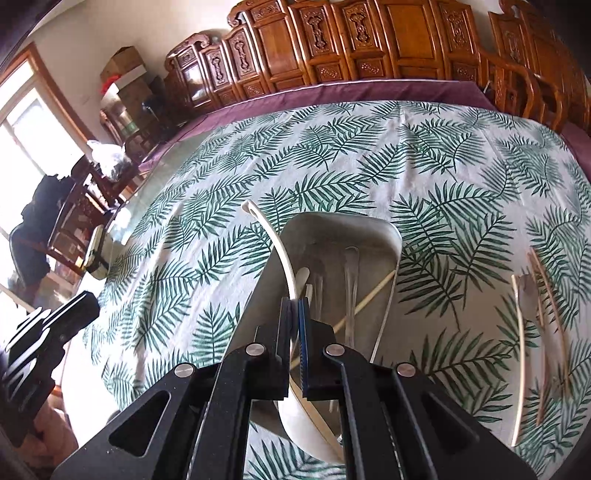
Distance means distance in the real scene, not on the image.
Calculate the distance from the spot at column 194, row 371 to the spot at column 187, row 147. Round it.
33 in

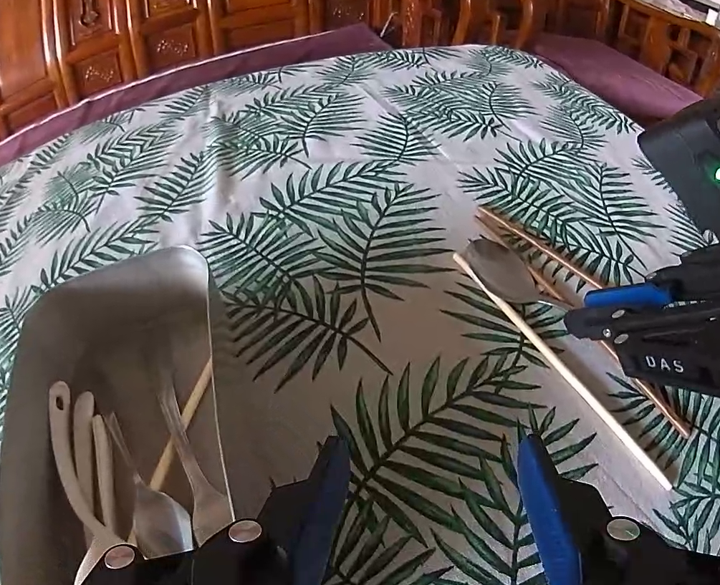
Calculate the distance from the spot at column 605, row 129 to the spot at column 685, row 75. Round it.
37 in

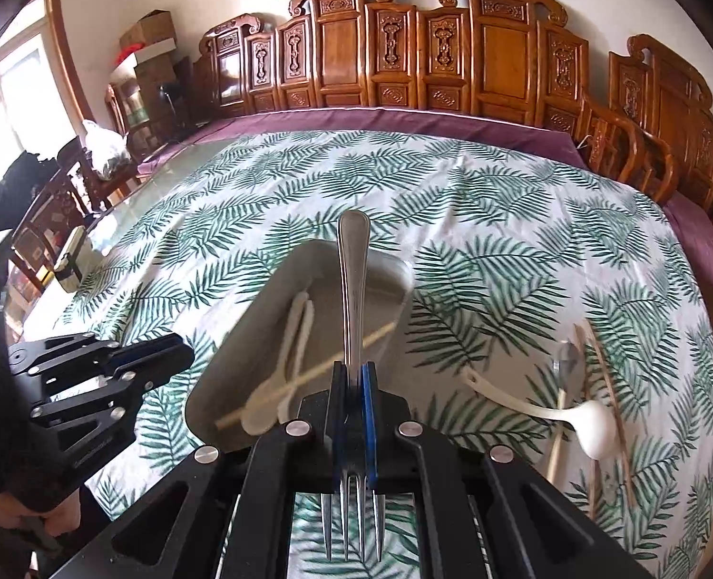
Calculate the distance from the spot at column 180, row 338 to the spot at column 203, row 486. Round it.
5 in

